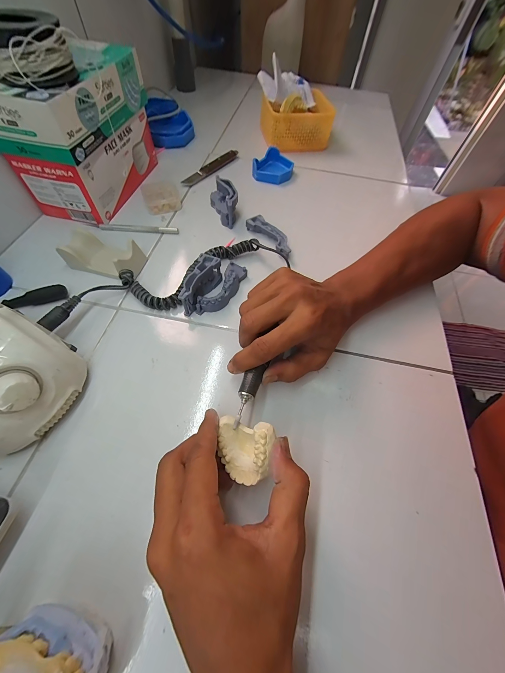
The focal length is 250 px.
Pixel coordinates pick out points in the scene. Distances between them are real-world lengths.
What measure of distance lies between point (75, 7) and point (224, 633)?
28.13 inches

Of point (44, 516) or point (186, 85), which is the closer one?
point (44, 516)

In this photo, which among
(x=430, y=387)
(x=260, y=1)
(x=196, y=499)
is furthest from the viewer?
(x=260, y=1)

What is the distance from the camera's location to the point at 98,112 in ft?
1.023

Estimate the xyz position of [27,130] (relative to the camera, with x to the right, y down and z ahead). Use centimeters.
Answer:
(-24.7, -22.6, 27.6)

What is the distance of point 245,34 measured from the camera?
66.5 centimetres

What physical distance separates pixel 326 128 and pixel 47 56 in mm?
449

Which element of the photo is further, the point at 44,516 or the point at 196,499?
the point at 44,516

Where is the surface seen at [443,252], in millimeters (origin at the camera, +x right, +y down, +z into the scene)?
(237, -104, 312)

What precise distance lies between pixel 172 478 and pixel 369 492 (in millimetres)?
172

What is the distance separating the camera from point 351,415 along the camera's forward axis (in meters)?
0.258

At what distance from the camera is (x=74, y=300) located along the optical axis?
0.279 meters

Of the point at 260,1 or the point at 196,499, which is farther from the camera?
the point at 260,1

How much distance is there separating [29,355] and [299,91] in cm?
67.2

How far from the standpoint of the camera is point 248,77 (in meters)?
0.722

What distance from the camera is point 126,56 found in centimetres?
33.4

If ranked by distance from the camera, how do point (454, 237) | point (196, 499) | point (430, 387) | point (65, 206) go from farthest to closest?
point (65, 206), point (454, 237), point (430, 387), point (196, 499)

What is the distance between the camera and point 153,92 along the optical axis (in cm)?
52.9

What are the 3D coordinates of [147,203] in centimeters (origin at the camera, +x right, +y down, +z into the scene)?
(-16.3, -20.8, 39.3)

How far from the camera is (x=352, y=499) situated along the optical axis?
0.730 ft

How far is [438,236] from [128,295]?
0.385 metres

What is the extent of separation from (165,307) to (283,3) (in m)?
0.769

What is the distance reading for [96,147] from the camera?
0.327m
